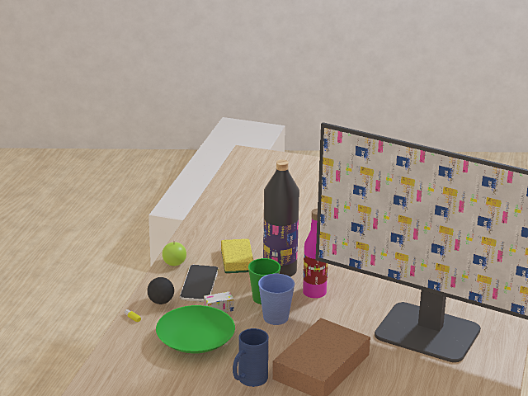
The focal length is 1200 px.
How far from the camera would you say the box at column 321, row 358 is?
A: 2.68 m
B: 1.72 m
C: 4.18 m
D: 1.11 m
A
For this image, is the ball at column 160, row 290 less than 1.5 m away from the camera?
A: No
B: Yes
A
From where this photo was taken, how far away is the bottle at column 281, row 219?
A: 2.98 m
B: 1.94 m
C: 4.58 m
A
Taking the surface at column 441, row 335 as the reference, how far behind it is the surface at column 58, row 125 in depth?
A: 5.77 m
B: 3.84 m
C: 1.71 m
D: 2.56 m
D
Please report the distance between the lens and the surface at column 271, row 215.
A: 2.98 m
B: 2.11 m
C: 1.49 m
D: 4.21 m
A
